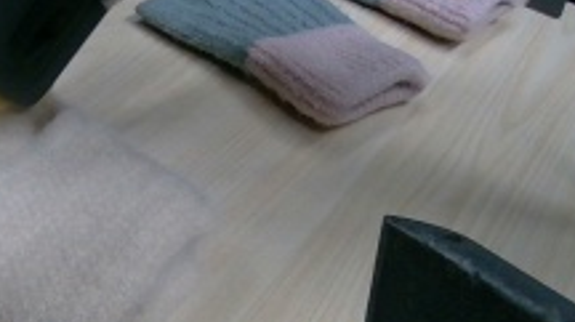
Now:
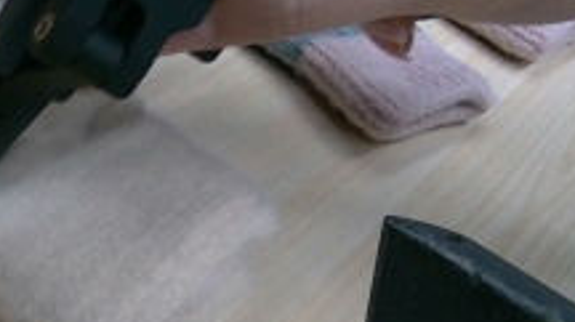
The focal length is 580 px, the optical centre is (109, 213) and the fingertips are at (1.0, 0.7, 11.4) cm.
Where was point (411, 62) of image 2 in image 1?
[349, 52]
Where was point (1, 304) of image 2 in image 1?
out of view
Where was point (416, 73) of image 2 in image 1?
[354, 61]
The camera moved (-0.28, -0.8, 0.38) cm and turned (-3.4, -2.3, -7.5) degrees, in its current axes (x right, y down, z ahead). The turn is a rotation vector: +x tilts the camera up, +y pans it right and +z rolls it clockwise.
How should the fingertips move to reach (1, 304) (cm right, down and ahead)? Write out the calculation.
In image 1: out of view, so can't triangulate
Estimated depth ≈ 14.6 cm
Right of the camera = (x - centre x) * depth / focal length = (1 - 109) * 14.6 / 580 = -2.7 cm
Down from the camera = (y - centre y) * depth / focal length = (304 - 213) * 14.6 / 580 = 2.3 cm
Offset = (right, down, depth) - fingertips = (-2.7, 2.3, 14.6) - (1.0, 0.7, 11.4) = (-3.7, 1.6, 3.2) cm
Between the fingers? no
